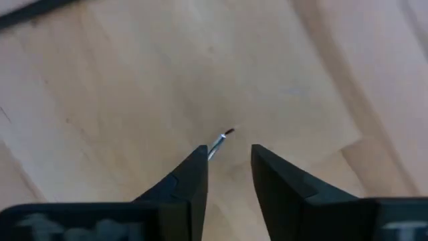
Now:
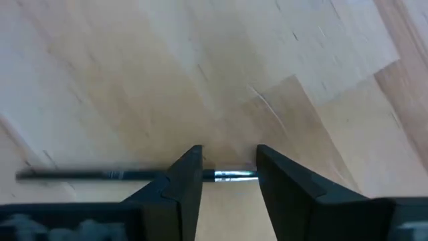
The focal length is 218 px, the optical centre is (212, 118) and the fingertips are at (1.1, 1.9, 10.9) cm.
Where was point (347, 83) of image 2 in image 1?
[317, 156]
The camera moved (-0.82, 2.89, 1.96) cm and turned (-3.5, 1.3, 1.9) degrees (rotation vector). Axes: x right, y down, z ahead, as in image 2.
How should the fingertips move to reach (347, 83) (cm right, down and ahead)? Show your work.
Same point in image 1: (317, 156)
Lens distortion: small
Without the rotation = (317, 156) rotated by (3.5, -1.3, -1.9) degrees = (311, 139)
Shift in y = 139 - 83 = 56 px
Pixels from centre = 139 - 118 = 21 px
Depth = (focal length * move down - pixels from centre * move ahead) / shift = (218 * 2.89 - 21 * 1.96) / 56 = (630.02 - 41.16) / 56 = 588.86 / 56 = 10.5 cm
Right of the camera = (x - centre x) * depth / focal length = (347 - 212) * 10.5 / 218 = 6.5 cm
Down from the camera = (y - centre y) * depth / focal length = (83 - 118) * 10.5 / 218 = -1.7 cm
Offset = (right, down, depth) - fingertips = (6.5, -1.7, 10.5) - (1.1, 1.9, 10.9) = (5.4, -3.6, -0.4) cm
Between the fingers? no
